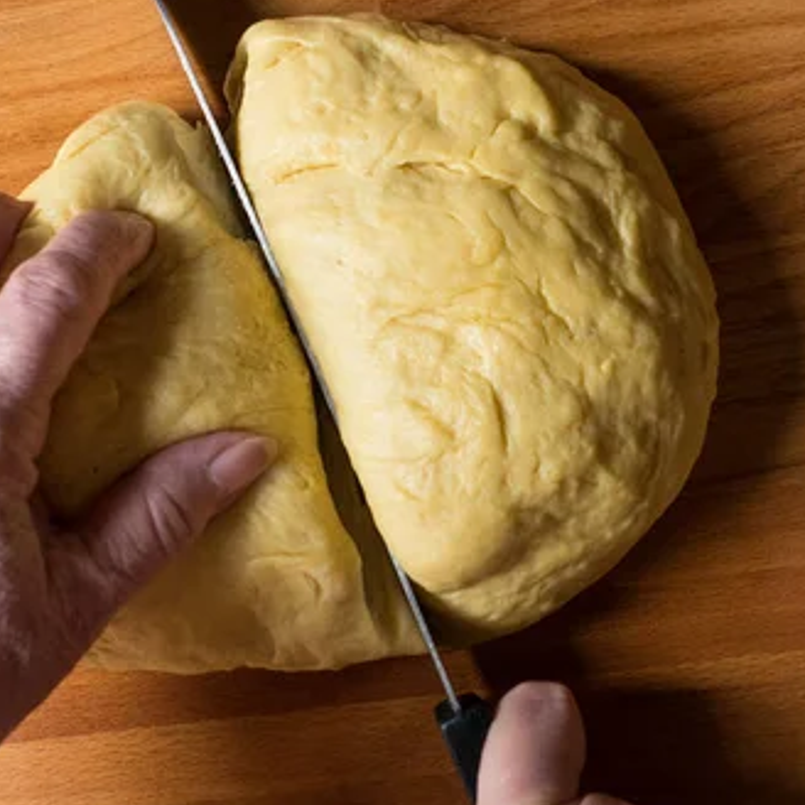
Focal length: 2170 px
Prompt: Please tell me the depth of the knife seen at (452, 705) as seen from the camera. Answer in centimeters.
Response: 59.0 cm

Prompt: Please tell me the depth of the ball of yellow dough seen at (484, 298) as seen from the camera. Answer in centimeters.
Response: 55.4 cm

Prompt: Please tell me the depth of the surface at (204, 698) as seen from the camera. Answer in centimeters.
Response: 62.7 cm

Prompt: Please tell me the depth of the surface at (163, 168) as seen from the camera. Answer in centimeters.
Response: 57.8 cm

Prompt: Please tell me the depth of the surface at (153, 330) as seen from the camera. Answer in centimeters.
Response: 56.6 cm

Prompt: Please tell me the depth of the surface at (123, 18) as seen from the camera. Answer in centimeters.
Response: 62.7 cm

